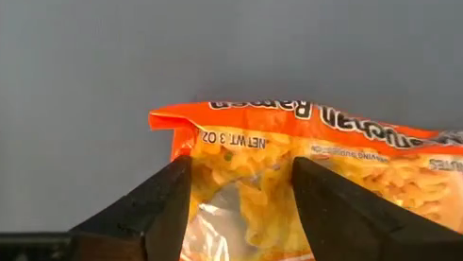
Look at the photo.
Input: What's the straight-line gap from fingertip to the packet at pixel (x=439, y=171) (metres)?
Output: About 0.066 meters
